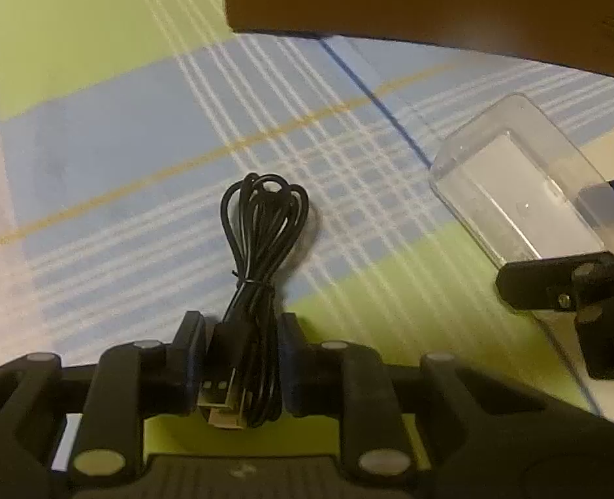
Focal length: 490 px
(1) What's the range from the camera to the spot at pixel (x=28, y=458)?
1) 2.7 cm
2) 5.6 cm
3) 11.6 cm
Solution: 2)
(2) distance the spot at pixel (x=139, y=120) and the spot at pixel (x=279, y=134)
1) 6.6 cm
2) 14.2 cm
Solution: 1)
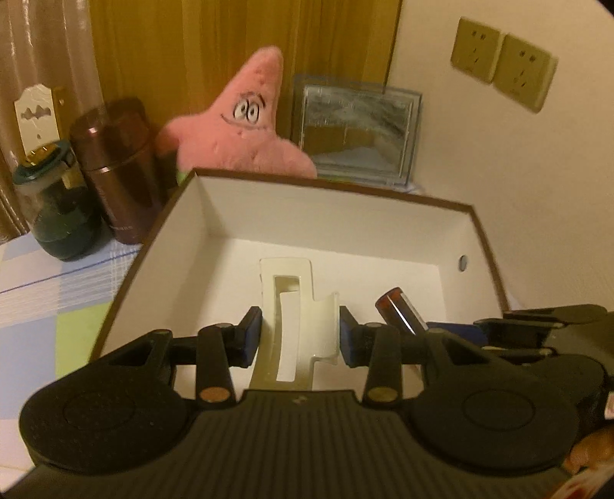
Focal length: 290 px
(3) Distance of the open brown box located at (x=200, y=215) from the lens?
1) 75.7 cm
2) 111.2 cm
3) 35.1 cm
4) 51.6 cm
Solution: 3)
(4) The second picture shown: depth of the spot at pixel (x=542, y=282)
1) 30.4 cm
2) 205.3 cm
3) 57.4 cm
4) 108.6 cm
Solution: 1)
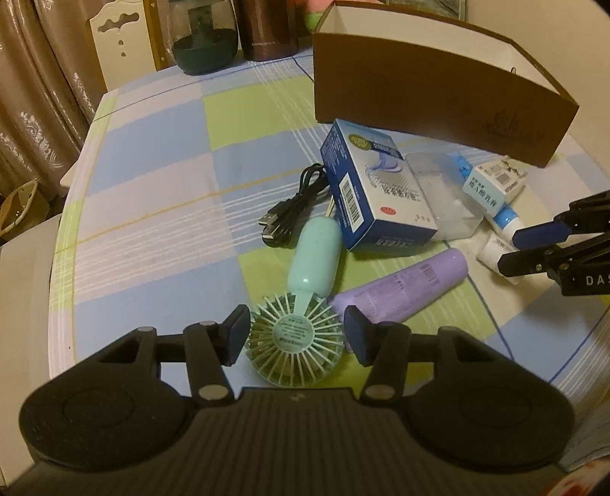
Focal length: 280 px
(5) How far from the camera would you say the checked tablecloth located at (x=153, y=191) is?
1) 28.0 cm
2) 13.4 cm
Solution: 1)
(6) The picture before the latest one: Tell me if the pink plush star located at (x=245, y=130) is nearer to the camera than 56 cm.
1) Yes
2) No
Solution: 1)
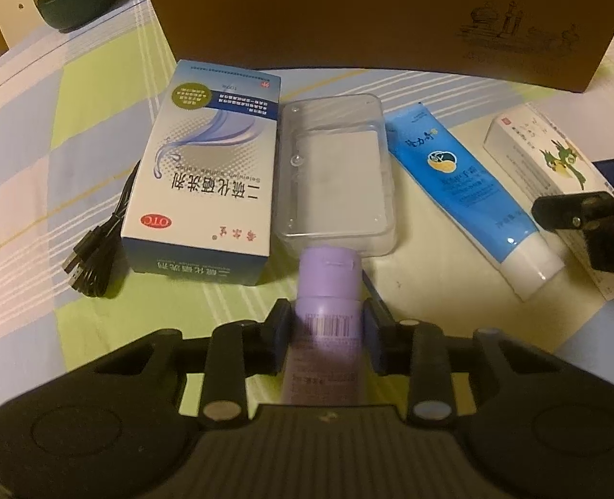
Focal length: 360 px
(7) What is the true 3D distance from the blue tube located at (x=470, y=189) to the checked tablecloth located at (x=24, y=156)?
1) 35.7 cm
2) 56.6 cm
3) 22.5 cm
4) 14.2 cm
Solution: 1)
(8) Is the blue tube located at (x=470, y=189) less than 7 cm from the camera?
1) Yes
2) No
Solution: 2)
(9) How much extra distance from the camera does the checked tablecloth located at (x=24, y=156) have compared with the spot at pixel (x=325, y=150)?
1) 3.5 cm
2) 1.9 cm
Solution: 1)
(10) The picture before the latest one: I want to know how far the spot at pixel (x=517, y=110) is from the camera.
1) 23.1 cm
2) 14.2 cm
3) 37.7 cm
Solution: 1)
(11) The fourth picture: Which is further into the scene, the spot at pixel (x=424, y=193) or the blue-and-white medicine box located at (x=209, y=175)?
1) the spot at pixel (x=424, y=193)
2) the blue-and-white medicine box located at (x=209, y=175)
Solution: 1)
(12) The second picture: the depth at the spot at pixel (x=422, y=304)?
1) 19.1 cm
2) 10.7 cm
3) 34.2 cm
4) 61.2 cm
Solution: 3)
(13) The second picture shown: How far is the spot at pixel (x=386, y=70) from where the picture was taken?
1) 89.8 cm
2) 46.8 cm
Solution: 2)
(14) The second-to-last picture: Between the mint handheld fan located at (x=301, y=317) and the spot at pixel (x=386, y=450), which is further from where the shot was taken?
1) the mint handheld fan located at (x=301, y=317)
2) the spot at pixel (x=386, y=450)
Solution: 1)
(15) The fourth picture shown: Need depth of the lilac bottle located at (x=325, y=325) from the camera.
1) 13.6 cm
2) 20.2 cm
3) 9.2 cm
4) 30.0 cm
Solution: 1)
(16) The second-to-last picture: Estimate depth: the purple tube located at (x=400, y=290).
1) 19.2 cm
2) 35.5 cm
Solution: 1)
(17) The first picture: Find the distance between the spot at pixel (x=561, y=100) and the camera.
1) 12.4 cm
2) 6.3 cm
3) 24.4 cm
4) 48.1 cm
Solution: 3)
